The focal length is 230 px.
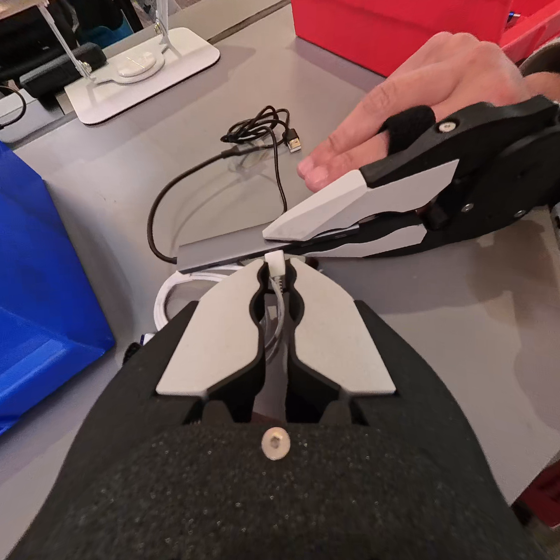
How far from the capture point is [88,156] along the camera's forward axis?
29.7 cm

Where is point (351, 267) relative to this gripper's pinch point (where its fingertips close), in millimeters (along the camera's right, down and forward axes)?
(58, 0, 43)

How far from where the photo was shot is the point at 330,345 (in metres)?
0.076

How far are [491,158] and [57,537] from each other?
0.583 ft

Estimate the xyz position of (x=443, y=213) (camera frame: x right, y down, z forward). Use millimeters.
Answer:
(98, -40, 141)

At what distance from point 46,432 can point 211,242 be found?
17.8cm

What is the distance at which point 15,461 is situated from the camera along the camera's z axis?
0.161 meters

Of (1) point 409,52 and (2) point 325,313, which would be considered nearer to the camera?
(2) point 325,313

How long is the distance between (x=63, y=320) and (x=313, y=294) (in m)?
0.152

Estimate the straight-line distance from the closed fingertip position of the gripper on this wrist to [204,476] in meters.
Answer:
0.110

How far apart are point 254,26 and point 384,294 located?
485 millimetres

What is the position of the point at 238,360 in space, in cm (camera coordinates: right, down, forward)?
(-1.3, 2.4, 7.1)

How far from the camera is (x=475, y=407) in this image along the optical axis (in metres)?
0.139

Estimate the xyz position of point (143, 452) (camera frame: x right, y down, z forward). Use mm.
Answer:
(-28, 35, 48)

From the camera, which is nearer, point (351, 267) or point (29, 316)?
point (29, 316)

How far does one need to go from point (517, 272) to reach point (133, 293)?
298 millimetres

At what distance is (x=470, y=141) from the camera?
9.8cm

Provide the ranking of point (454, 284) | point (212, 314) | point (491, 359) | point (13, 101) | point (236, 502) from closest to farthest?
point (236, 502)
point (212, 314)
point (491, 359)
point (454, 284)
point (13, 101)

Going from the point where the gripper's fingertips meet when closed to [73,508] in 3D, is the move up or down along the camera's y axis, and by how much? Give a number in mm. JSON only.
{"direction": "down", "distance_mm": 51}

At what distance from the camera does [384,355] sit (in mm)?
72

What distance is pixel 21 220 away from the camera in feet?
0.577

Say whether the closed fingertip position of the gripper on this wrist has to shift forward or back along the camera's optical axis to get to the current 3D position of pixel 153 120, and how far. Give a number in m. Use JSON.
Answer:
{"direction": "forward", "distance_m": 0.167}

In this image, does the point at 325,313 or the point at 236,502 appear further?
the point at 325,313

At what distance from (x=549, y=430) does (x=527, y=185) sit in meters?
0.133

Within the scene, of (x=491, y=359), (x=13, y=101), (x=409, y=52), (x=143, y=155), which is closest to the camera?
(x=491, y=359)

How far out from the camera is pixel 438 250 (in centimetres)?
18.2

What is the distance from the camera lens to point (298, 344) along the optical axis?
7.6 centimetres
